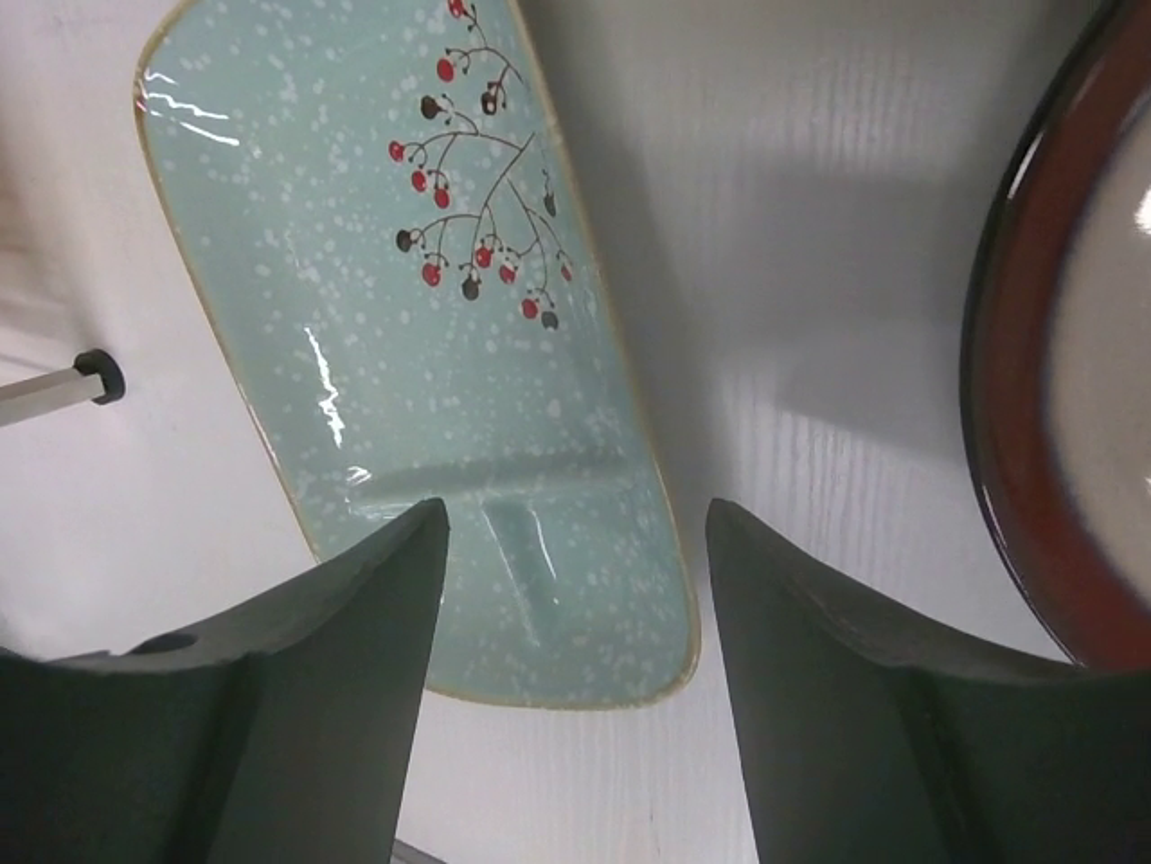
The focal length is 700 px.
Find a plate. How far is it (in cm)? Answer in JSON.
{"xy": [1056, 328], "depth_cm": 13.2}
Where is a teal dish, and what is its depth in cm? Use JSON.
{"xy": [356, 161], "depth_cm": 18.7}
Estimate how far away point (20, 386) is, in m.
0.276
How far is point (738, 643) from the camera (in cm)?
12.1
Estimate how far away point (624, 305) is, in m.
0.172
